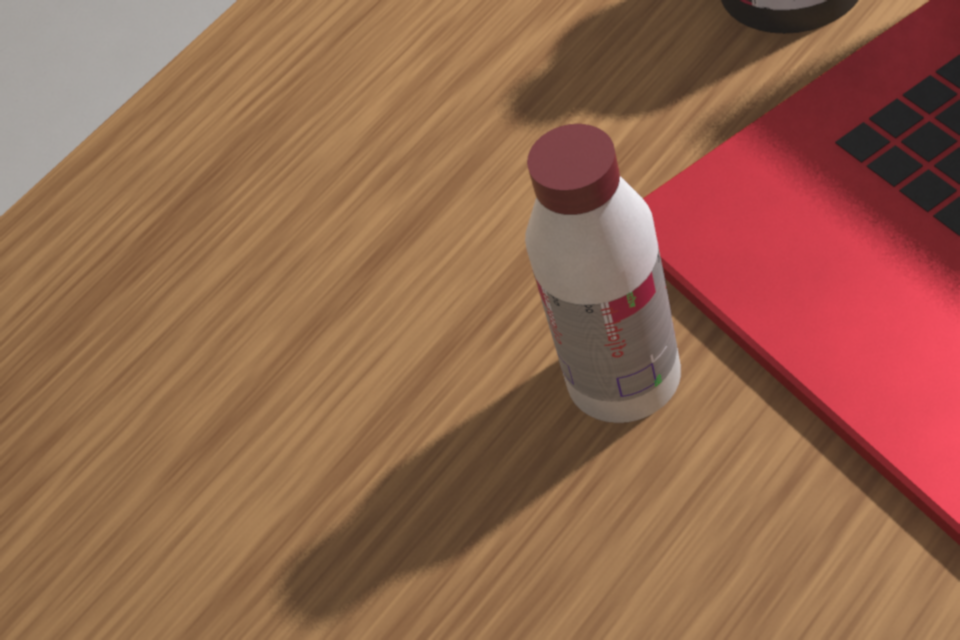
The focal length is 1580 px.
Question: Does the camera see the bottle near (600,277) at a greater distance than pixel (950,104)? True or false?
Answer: false

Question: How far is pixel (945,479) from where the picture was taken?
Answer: Roughly 0.562 m from the viewpoint.

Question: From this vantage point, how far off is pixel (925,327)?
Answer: It's about 0.602 m away.

